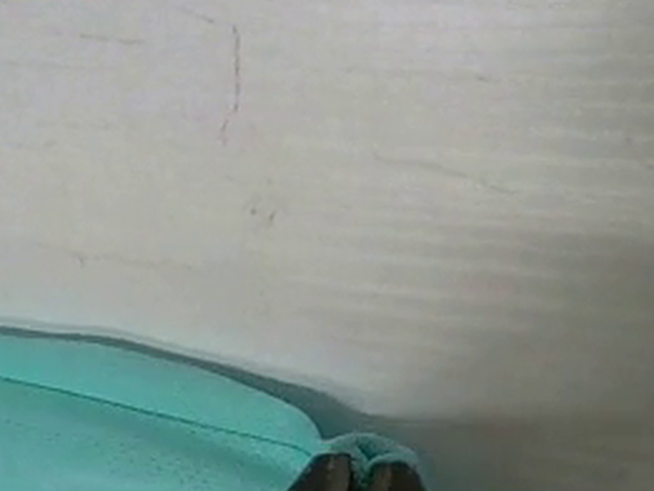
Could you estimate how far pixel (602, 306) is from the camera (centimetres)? It's 13.5 centimetres away.
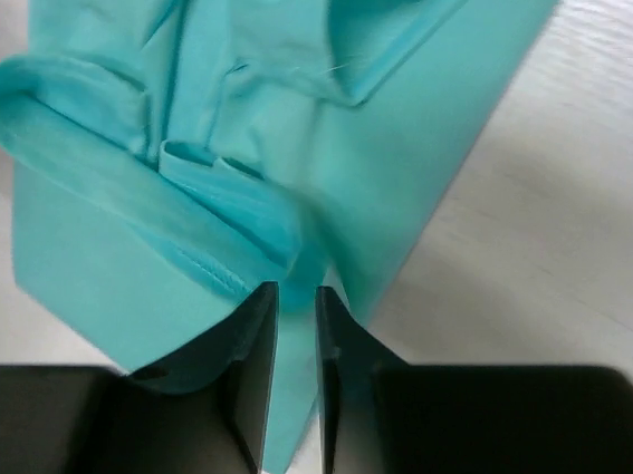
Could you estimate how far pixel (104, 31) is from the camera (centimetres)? It's 21.7 centimetres away.
